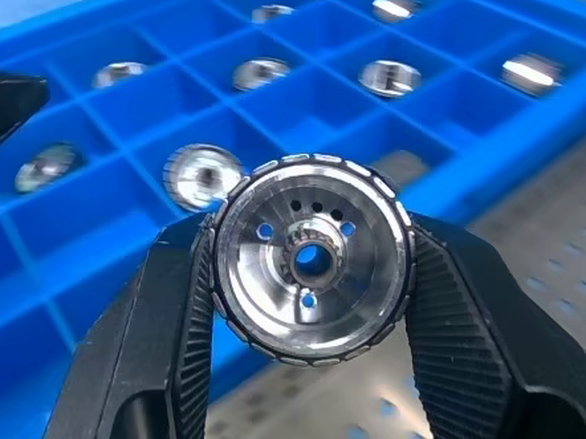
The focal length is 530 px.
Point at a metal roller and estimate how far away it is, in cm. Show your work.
Location: (309, 256)
Edge pixels: (314, 155), (314, 364)
Size in the image = 364 - 155 = 209 px
Physical size ~ 3.5 cm
Depth = focal length * physical size / size in the image = 530 * 3.5 / 209 = 8.9 cm
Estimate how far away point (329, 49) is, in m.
0.336
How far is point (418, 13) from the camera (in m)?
0.319
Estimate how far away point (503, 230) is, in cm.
24.2
